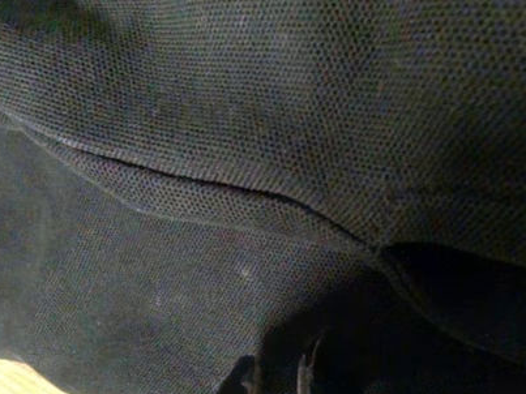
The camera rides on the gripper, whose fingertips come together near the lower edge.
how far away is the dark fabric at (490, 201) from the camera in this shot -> 0.069 m
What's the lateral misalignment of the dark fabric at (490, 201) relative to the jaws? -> 0.034 m to the right
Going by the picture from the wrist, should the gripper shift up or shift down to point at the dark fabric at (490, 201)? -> Up
